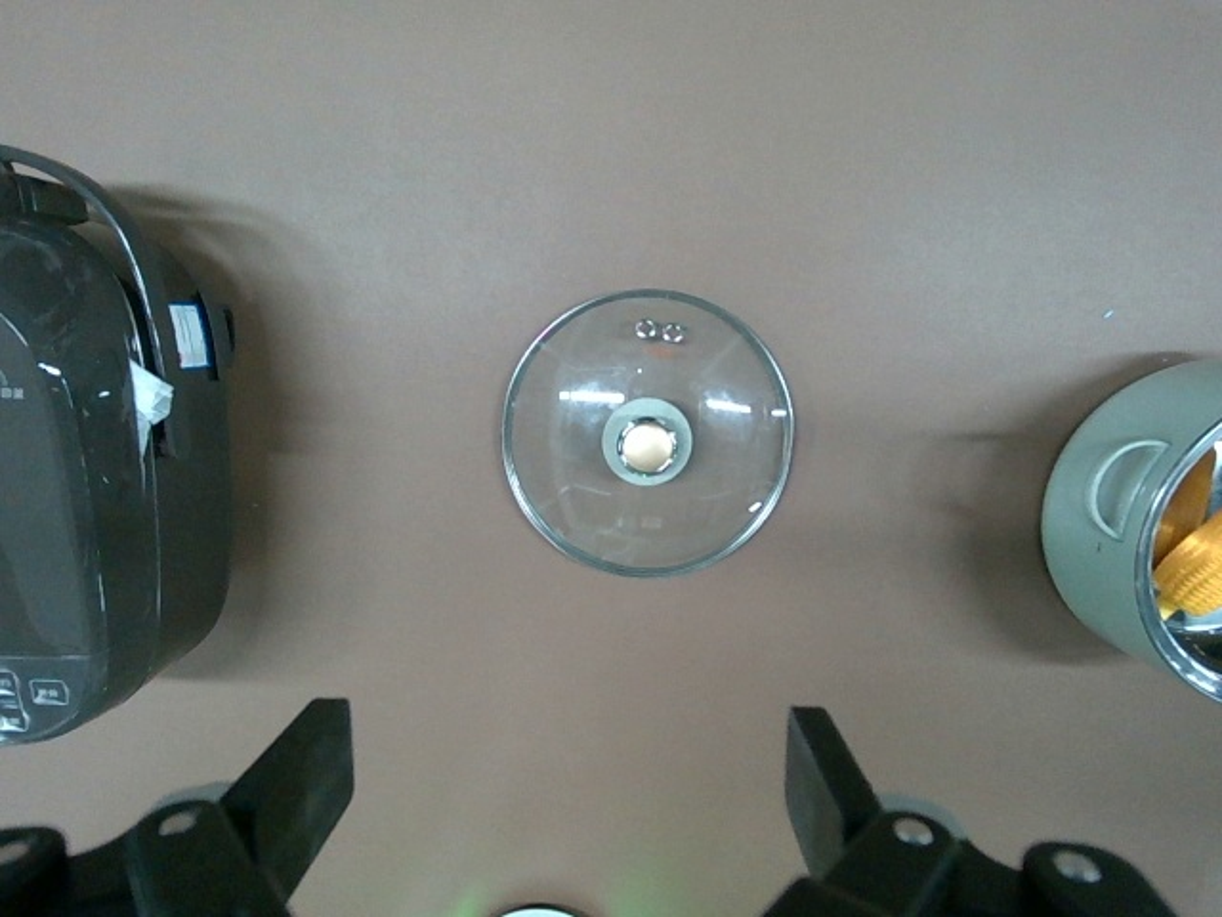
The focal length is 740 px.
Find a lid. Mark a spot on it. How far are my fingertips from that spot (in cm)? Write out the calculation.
Where the fingertips would meet: at (570, 746), depth ≈ 16.4 cm
Lid: at (573, 476), depth ≈ 62.0 cm
Forward = object depth - fingertip depth = 62.0 - 16.4 = 45.6 cm
Right of the fingertips ≈ -2.6 cm
Down from the fingertips ≈ -5.4 cm
Straight-line distance = √(forward² + right² + down²) = √(45.6² + (-2.6)² + (-5.4)²) = 46.0 cm
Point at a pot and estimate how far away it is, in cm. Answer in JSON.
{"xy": [1108, 509], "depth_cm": 51.4}
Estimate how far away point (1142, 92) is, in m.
0.56
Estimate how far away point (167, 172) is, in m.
0.58
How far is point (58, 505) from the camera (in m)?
0.44
